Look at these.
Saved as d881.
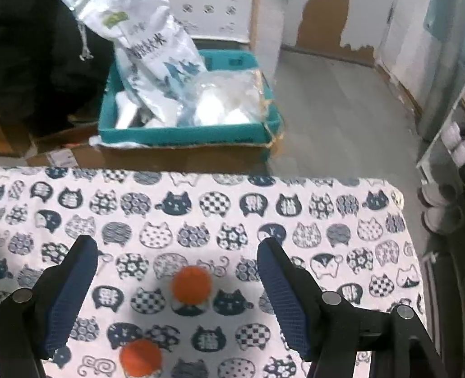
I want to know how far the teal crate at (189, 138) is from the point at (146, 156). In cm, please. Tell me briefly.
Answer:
The distance is about 9.5 centimeters.
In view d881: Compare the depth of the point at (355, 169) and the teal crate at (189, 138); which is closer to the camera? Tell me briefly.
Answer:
It's the teal crate at (189, 138).
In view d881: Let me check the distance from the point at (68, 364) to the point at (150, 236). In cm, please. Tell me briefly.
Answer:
Close to 19.5 centimeters.
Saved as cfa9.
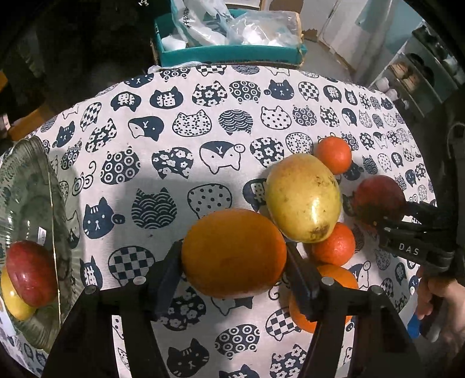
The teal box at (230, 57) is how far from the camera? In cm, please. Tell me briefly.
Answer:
About 30.4 centimeters from the camera.
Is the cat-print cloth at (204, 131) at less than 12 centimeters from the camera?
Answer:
No.
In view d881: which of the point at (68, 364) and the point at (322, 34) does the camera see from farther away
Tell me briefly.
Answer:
The more distant is the point at (322, 34).
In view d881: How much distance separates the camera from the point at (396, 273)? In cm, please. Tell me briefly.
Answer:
Around 33.4 centimeters.
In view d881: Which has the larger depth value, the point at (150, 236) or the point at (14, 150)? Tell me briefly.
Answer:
Farther: the point at (14, 150)
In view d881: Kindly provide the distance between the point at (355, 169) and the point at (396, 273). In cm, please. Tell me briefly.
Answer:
They're about 72.1 centimeters apart.
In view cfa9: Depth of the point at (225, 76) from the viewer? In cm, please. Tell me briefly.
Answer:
Depth: 20.0 centimeters.
